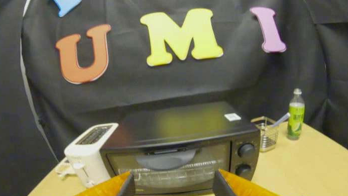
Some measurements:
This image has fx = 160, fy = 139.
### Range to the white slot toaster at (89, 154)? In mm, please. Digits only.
342

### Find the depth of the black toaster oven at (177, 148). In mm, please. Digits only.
287

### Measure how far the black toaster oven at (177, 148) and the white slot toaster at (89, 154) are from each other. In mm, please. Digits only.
228

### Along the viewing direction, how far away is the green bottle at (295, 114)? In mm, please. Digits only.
463

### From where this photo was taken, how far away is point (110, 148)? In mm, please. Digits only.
292

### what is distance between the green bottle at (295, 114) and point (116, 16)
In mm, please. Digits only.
924

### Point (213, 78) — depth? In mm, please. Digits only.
721

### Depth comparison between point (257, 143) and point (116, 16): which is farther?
point (116, 16)

